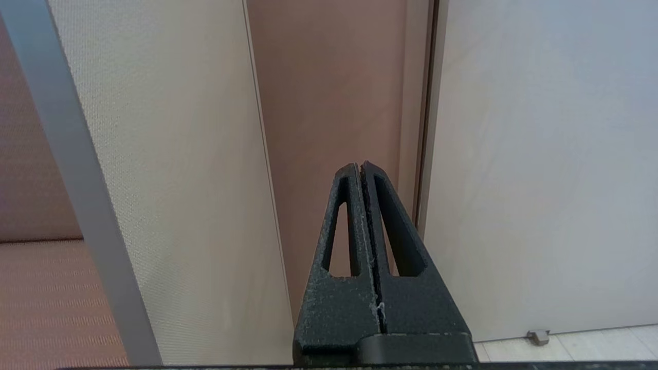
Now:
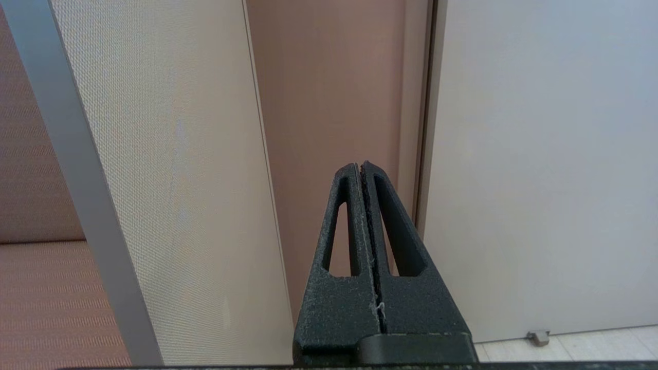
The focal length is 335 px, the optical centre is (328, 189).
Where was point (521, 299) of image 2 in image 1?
[521, 298]
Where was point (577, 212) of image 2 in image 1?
[577, 211]
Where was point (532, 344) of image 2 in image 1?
[532, 343]
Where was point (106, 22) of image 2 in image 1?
[104, 19]
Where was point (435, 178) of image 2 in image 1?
[435, 177]
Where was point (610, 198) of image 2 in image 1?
[611, 197]
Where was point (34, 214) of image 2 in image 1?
[33, 212]
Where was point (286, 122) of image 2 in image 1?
[285, 121]
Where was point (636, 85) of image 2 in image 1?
[637, 84]
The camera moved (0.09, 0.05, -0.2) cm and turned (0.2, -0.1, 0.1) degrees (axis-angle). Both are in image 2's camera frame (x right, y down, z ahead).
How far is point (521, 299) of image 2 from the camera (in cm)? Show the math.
Match in image 1: (521, 298)
Lens distortion: small
Corrected for the turn = (521, 298) rotated by (-0.2, 0.1, -0.1) degrees = (522, 299)
Disparity in x = 522 - 521 = 1 px, too small to triangulate
Depth ≈ 76.2 cm
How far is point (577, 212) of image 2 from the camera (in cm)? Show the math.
Match in image 1: (577, 211)
Lens distortion: small
Corrected for the turn = (577, 211) rotated by (-0.2, 0.1, -0.1) degrees = (578, 212)
Disparity in x = 578 - 577 = 1 px, too small to triangulate
Depth ≈ 64.9 cm
